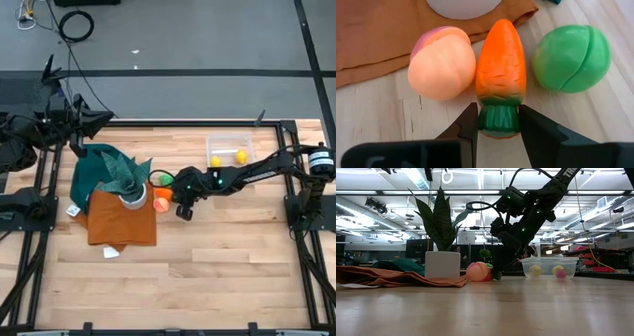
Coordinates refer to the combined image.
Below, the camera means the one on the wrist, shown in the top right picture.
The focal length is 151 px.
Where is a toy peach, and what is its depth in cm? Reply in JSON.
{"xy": [442, 63], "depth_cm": 9.6}
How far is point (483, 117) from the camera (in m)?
0.095
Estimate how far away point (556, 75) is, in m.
0.102
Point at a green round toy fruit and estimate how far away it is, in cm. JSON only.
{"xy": [571, 58], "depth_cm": 9.3}
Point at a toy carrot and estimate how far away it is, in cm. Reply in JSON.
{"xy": [500, 74], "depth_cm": 9.9}
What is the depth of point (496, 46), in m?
0.108
